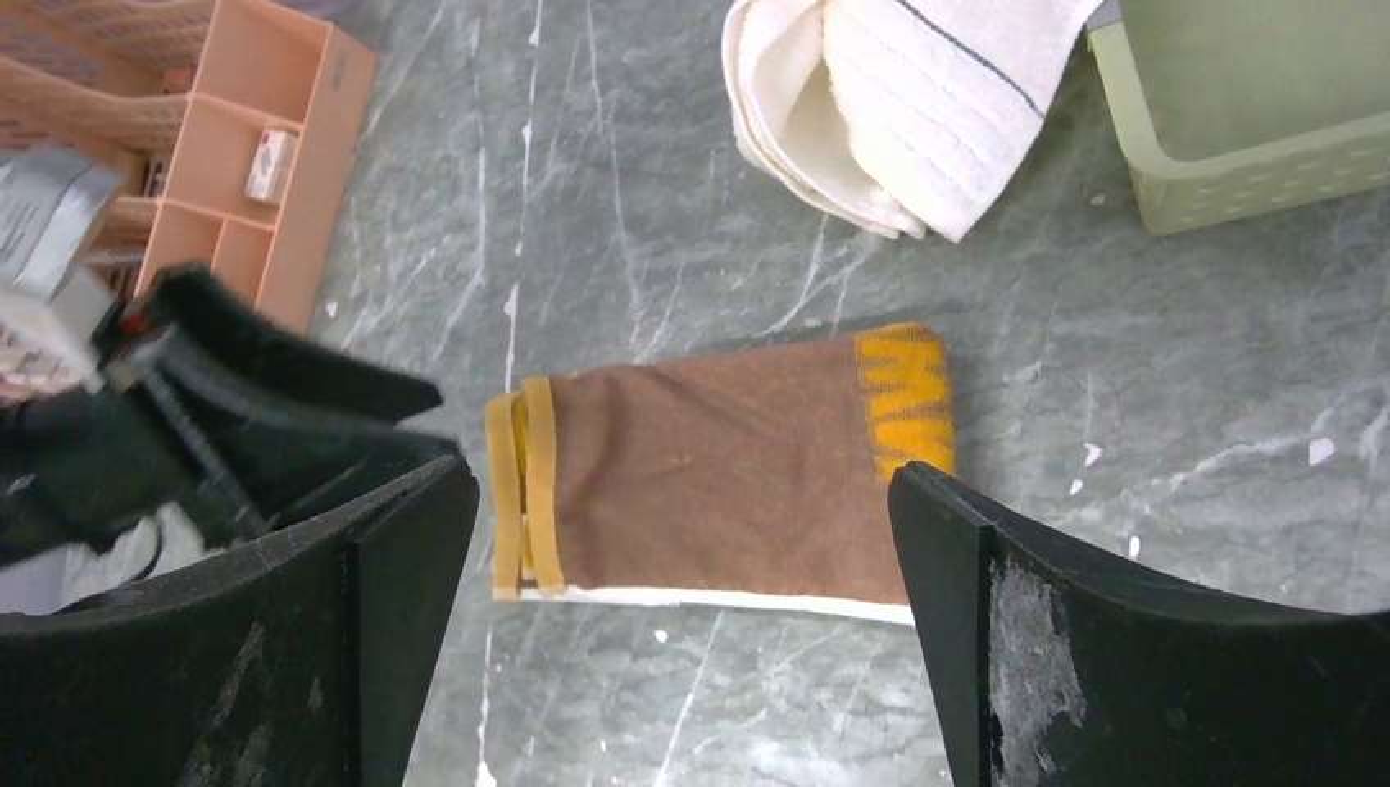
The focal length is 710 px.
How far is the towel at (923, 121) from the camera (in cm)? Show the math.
Real size ~ 13.4 cm
Edges: (735, 121), (1041, 121)
Size in pixels = 1041 - 735 = 306 px
Depth = focal length * real size / size in pixels = 710 * 13.4 / 306 = 31.1 cm
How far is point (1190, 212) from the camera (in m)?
0.27
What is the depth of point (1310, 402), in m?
0.28
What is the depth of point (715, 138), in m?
0.42
